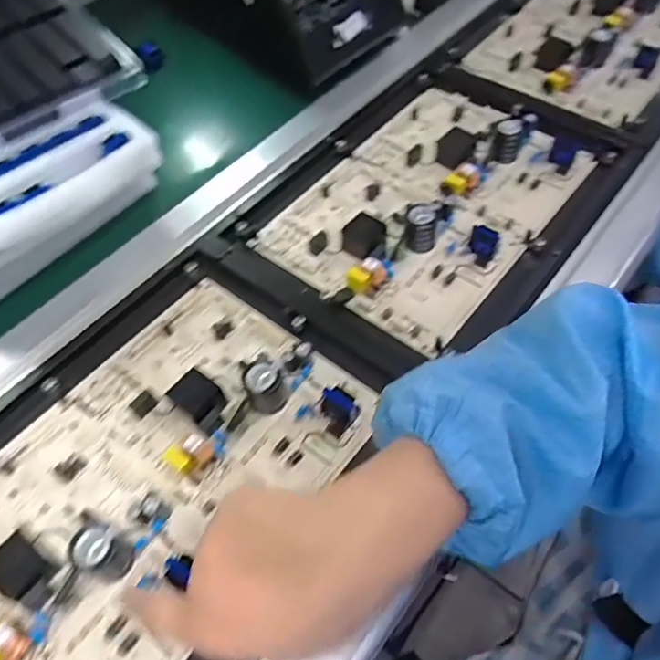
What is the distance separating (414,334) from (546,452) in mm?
188

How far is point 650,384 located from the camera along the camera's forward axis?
0.29 meters

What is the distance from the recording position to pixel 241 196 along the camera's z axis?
0.54m

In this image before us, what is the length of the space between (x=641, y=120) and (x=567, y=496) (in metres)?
0.45

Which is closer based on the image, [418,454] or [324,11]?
[418,454]

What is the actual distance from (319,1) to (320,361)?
1.466 feet

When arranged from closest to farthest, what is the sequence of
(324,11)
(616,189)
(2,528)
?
(2,528) → (616,189) → (324,11)

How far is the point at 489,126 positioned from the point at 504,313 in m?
0.21

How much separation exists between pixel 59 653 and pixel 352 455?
20.9cm

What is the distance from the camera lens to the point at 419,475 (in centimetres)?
25.9

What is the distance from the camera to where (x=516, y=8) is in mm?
703

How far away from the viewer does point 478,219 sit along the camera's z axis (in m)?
0.52

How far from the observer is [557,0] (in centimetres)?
70.4

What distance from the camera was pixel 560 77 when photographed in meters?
0.59

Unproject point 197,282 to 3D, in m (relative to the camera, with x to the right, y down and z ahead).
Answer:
(-0.109, -0.039, 0.480)

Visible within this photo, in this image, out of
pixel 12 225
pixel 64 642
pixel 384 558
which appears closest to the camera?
pixel 384 558

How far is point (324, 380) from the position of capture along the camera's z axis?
0.43 metres

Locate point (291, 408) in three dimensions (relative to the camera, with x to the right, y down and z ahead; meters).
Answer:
(-0.028, 0.058, 0.418)

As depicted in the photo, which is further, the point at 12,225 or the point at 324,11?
the point at 324,11

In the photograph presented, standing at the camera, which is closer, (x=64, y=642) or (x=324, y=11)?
(x=64, y=642)

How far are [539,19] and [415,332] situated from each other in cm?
48.5

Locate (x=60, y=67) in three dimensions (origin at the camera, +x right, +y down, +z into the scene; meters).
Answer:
(-0.223, -0.219, 0.489)

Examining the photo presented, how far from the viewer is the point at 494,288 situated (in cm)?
47.1
